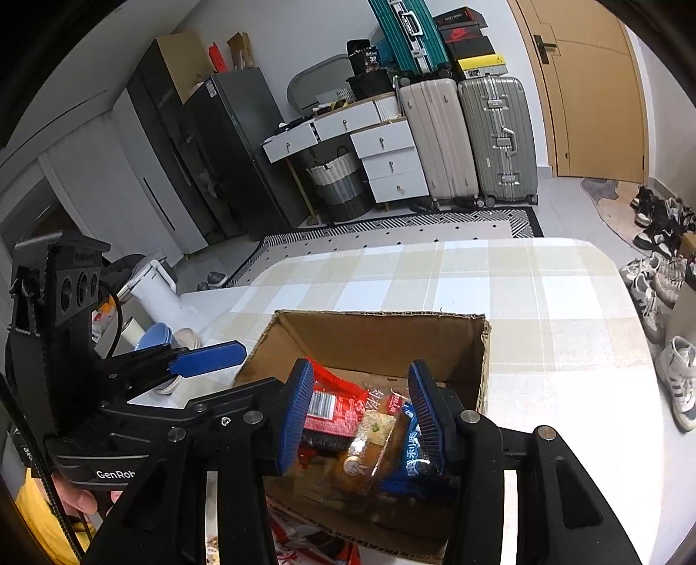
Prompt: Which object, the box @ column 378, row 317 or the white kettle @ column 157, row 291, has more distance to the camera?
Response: the white kettle

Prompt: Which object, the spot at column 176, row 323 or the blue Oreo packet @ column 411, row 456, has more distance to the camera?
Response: the spot at column 176, row 323

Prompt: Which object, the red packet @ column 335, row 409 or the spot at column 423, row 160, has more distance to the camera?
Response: the spot at column 423, row 160

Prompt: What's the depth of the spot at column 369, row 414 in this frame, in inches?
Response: approximately 8.8in

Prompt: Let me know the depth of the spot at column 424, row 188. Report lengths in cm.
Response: approximately 163.5cm

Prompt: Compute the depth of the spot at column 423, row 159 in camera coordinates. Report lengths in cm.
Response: approximately 148.8cm

